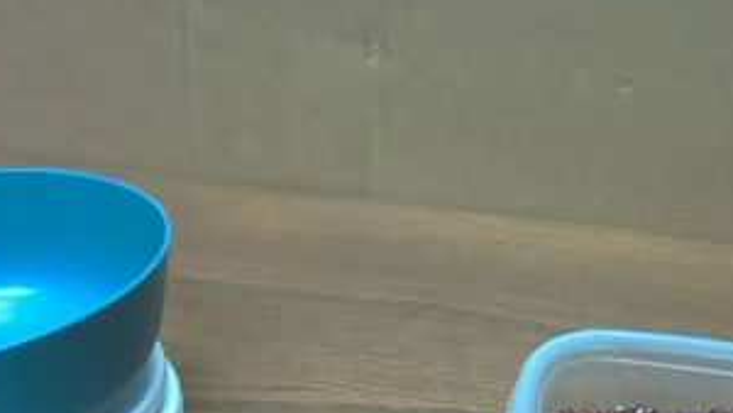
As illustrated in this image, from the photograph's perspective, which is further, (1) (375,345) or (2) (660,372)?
(1) (375,345)

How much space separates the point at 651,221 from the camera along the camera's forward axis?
0.587 m

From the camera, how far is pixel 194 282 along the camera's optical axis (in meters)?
0.521

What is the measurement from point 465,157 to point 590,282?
15.0cm

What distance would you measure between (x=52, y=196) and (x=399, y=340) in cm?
19.0

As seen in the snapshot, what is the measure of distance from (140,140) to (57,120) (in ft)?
0.235

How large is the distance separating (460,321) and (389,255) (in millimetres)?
97

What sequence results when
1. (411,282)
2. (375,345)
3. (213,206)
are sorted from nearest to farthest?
(375,345) → (411,282) → (213,206)

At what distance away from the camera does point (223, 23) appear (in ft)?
2.071

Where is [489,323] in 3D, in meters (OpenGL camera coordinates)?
(0.074, -0.071, -0.470)

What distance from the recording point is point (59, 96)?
2.284 feet

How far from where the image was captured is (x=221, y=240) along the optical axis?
0.577m

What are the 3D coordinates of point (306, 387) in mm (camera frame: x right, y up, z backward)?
(-29, -93, -416)

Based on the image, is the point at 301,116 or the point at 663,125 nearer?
the point at 663,125

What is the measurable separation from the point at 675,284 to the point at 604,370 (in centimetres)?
21.6

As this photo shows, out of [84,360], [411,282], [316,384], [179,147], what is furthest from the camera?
[179,147]

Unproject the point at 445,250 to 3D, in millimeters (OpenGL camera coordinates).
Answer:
(57, -31, -563)

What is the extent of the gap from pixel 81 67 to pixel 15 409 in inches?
17.37

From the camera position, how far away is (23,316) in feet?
1.321

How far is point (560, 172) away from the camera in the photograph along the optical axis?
59.4cm

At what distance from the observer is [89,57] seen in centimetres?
67.5

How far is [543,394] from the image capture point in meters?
0.306
